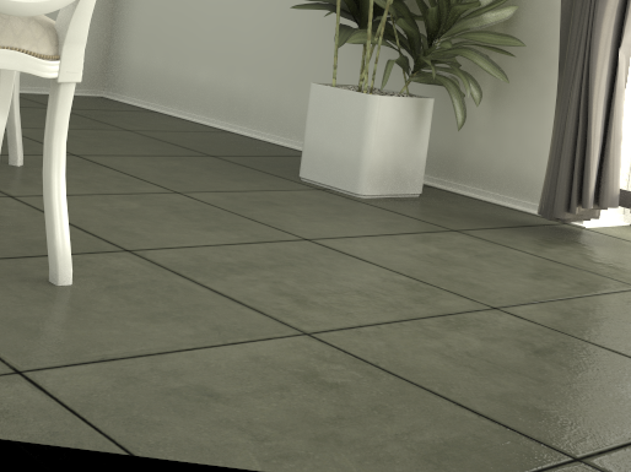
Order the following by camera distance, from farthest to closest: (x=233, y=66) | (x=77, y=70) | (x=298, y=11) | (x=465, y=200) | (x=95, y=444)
1. (x=233, y=66)
2. (x=298, y=11)
3. (x=465, y=200)
4. (x=77, y=70)
5. (x=95, y=444)

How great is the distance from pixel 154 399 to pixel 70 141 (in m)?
2.57

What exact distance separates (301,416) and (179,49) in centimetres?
389

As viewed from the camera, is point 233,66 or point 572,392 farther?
point 233,66

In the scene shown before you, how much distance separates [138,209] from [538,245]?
119 cm

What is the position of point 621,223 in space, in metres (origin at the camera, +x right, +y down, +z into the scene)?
(1.05, -0.05, 3.93)

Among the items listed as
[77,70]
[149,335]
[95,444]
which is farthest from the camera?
[77,70]

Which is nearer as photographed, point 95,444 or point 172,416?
point 95,444

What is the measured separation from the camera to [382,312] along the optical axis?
2.37 meters

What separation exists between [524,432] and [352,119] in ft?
6.72

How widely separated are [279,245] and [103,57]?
3304 mm

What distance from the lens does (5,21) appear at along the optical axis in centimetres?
200

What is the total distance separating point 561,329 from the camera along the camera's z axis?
245 cm

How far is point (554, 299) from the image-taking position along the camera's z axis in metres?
2.70

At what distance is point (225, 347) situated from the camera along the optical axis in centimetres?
198

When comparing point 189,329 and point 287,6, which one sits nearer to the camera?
point 189,329

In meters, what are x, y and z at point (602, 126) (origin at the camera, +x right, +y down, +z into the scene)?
(0.87, -0.34, 3.40)

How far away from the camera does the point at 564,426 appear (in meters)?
1.86

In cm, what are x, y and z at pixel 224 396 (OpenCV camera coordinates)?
(-14, 25, 174)

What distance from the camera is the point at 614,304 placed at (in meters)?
2.74

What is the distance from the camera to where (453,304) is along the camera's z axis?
2.51 metres

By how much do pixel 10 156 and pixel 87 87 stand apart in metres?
2.45

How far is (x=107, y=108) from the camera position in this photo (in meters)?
5.32
